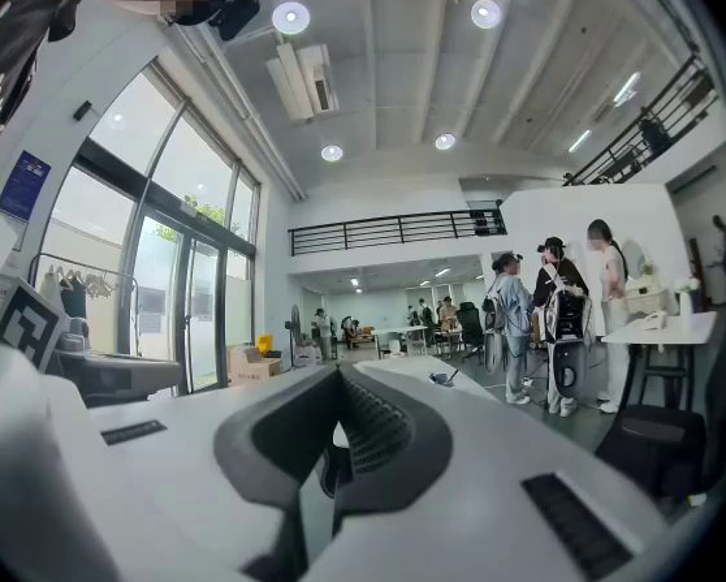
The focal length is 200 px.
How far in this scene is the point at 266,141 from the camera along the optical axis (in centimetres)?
304.3

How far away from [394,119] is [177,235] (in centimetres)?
565.5

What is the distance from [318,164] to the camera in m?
5.220

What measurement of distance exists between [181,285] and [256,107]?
14.297 ft

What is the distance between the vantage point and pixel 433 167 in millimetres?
5073

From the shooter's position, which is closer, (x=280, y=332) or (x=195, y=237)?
(x=195, y=237)

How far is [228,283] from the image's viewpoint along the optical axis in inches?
116.36

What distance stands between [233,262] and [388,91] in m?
5.286

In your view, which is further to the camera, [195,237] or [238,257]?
[238,257]

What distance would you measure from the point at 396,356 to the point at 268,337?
7.677 ft

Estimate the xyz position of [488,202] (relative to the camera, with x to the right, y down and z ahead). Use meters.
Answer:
(4.647, -3.083, 6.088)

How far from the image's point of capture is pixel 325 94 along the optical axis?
223.1 centimetres

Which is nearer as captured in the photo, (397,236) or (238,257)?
(238,257)

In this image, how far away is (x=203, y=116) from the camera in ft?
6.162

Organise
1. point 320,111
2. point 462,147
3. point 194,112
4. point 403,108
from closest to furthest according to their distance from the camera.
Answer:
1. point 194,112
2. point 320,111
3. point 403,108
4. point 462,147

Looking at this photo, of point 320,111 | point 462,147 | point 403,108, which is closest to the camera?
point 320,111

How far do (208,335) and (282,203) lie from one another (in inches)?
150.46

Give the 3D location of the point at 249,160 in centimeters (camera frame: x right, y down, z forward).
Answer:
(-237.0, -272.2, 314.2)

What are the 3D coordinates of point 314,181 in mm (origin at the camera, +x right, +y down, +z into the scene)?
(-1455, -3339, 5261)

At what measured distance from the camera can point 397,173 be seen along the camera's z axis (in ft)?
16.873

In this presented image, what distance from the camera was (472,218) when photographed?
197.00 inches

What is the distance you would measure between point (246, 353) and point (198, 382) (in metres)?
0.827

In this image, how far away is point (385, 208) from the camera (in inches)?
201.15
